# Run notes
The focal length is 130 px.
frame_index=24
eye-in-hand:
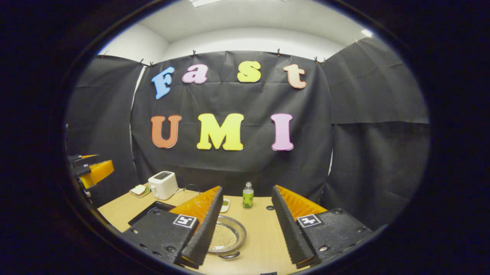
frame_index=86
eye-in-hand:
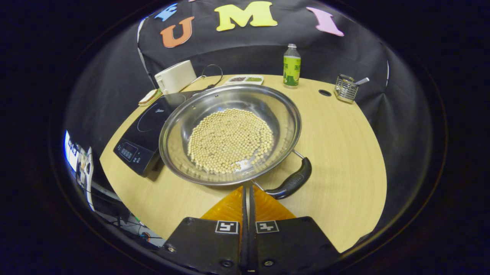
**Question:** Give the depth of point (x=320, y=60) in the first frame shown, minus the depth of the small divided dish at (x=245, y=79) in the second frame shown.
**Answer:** 14.6 in

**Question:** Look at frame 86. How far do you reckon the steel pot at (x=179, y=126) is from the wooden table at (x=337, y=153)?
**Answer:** approx. 14.3 in

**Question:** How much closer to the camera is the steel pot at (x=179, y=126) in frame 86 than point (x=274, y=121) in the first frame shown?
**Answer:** 25.4 in

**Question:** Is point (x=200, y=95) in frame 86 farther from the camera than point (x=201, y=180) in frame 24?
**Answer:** no

